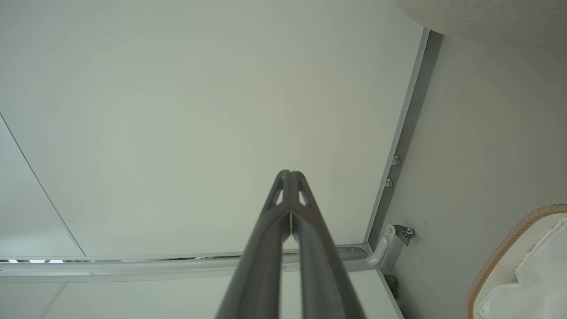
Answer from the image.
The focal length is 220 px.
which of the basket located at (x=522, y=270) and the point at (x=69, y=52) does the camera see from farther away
The point at (x=69, y=52) is more distant.
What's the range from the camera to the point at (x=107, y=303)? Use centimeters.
Its depth is about 70.4 centimeters.
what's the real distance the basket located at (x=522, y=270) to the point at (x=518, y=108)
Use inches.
It comes to 12.2 inches.
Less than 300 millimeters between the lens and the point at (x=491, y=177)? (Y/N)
N
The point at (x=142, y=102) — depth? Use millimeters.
Somewhere near 587 millimeters.
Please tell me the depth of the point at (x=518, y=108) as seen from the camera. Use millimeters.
It's roughly 413 millimeters from the lens.
